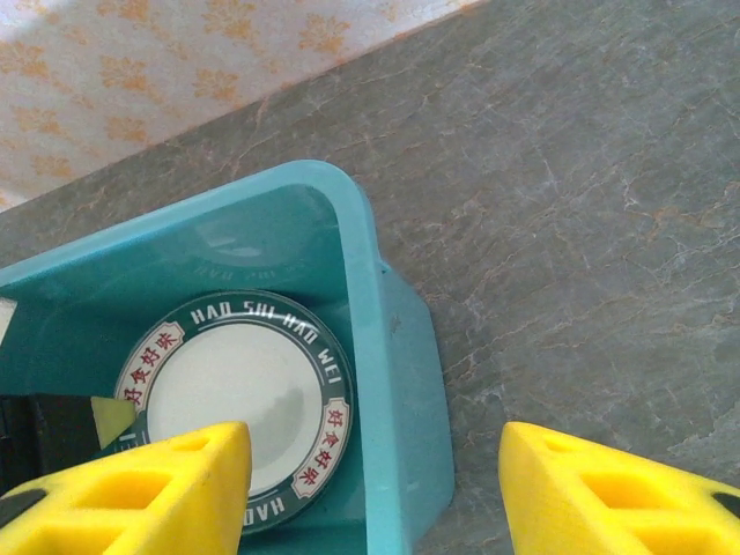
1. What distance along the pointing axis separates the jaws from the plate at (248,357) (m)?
0.233 metres
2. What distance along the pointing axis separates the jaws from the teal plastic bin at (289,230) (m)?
0.193 metres
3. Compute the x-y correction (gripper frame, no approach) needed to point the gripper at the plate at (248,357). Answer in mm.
Left by 104 millimetres, then down by 151 millimetres
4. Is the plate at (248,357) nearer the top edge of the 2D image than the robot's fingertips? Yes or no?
Yes
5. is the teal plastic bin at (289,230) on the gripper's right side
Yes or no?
No
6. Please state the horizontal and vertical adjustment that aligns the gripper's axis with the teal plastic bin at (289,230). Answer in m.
Left by 0.053 metres, then down by 0.025 metres
